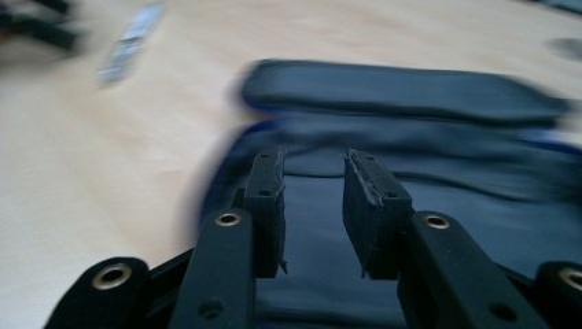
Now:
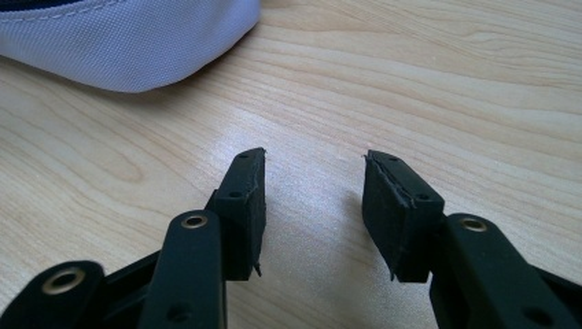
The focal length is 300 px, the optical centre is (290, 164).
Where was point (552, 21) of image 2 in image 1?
out of view
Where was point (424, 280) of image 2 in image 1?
on the gripper
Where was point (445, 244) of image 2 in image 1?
on the gripper
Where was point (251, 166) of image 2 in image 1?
on the gripper
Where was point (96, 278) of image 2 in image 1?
on the gripper
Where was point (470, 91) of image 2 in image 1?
out of view
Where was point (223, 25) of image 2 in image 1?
hidden
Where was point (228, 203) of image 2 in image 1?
on the gripper
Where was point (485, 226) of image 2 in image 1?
on the gripper
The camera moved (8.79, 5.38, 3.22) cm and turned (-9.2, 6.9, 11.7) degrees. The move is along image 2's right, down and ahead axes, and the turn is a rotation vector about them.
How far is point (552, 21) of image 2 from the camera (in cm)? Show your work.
Same point in image 1: out of view, so can't triangulate
Estimated depth ≈ 17.0 cm
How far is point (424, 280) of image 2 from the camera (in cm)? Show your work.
Same point in image 1: it moves with the camera, so can't triangulate
Estimated depth ≈ 7.3 cm
